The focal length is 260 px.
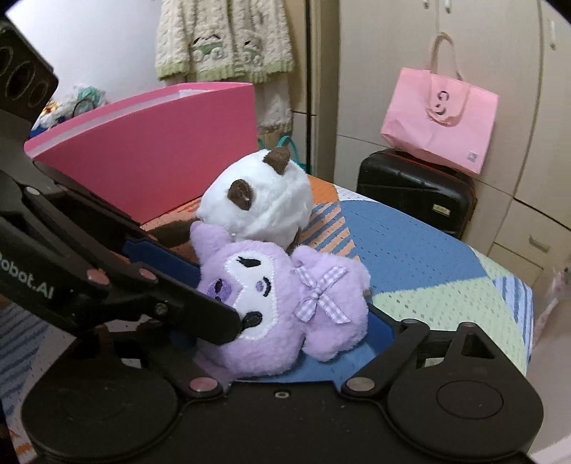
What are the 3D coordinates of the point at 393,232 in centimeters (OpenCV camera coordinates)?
(10.2, -1.5, 22.8)

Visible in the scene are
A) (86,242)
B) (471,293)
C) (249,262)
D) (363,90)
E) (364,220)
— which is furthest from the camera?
(363,90)

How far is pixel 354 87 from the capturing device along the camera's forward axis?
806 mm

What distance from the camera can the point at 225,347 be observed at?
0.110 m

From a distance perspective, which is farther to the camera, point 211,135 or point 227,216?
point 211,135

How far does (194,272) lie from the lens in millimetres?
147

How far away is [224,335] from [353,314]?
5.8cm

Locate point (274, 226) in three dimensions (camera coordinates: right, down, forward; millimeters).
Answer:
(-5, -15, 176)

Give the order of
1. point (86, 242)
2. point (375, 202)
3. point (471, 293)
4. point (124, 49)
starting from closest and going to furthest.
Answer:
point (86, 242) → point (471, 293) → point (375, 202) → point (124, 49)

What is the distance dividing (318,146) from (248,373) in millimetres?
1116

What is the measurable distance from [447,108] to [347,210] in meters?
0.617

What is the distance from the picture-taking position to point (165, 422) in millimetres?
41

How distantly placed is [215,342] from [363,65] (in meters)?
0.976

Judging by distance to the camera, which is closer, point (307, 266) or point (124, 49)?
point (307, 266)

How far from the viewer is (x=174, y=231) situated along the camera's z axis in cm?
18.9

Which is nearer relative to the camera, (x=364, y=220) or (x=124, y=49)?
(x=364, y=220)

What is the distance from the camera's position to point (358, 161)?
0.968 m

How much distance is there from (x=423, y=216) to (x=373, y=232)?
1.788 feet

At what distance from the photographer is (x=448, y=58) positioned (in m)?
0.529

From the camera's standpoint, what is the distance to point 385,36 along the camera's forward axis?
0.618m

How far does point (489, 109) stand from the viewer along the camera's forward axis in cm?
47.6

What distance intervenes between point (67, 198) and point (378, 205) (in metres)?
0.268

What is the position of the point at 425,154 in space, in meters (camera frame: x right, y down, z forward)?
(0.412, -0.272, 0.648)
